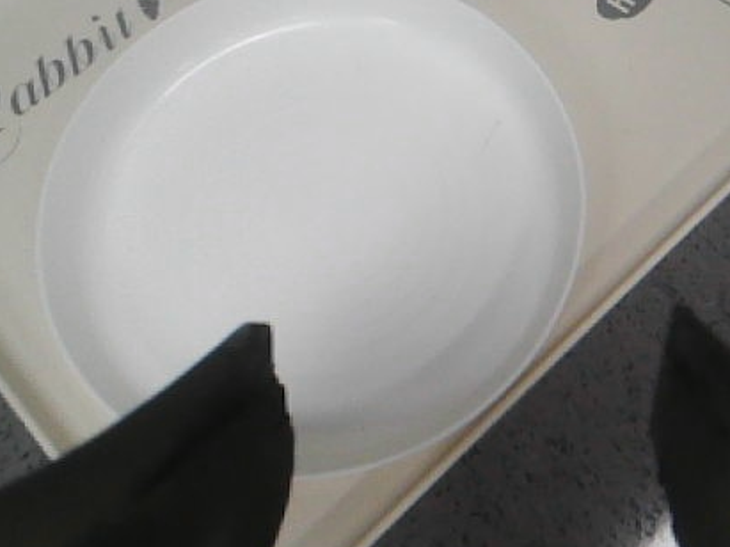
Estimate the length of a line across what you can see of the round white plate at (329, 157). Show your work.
Actual span ≈ 18.1 cm
Edges: (67, 133), (565, 296)
Apparent span = √((565 - 67)² + (296 - 133)²) = 524 px
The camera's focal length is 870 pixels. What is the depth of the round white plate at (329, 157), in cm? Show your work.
Depth = focal length · actual span / apparent span = 870 · 18.1 / 524 = 30.1 cm
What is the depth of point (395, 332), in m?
0.29
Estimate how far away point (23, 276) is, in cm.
30.7
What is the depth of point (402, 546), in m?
0.27
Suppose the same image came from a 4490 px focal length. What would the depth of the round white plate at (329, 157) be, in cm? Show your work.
Depth = focal length · actual span / apparent span = 4490 · 18.1 / 524 = 155.1 cm
